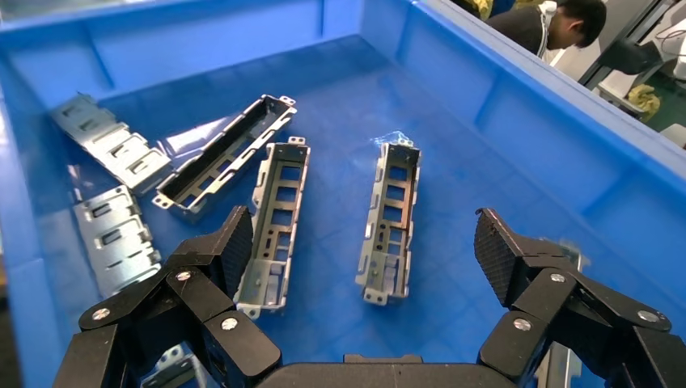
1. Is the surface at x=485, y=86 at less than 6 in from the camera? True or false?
false
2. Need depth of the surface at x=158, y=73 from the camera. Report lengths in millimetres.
approx. 320 mm
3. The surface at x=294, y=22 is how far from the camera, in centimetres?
approx. 36.2 cm
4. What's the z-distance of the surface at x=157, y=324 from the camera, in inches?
approx. 3.6 in
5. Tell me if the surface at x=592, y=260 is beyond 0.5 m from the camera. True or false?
false
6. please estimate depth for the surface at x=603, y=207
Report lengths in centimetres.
approx. 25.9 cm
